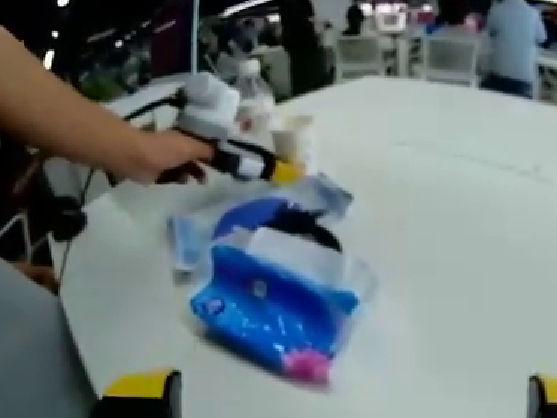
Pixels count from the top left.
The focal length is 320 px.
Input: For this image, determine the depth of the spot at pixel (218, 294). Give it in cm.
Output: Roughly 26.1 cm from the viewpoint.
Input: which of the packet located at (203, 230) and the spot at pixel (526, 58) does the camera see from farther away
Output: That would be the spot at pixel (526, 58).
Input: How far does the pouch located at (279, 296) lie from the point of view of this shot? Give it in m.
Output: I'd estimate 0.244 m.
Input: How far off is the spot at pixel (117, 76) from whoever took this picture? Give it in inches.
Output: Approximately 189.5 in.
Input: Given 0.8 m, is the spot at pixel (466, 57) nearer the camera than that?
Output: No
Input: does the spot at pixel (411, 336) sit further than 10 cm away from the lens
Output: Yes
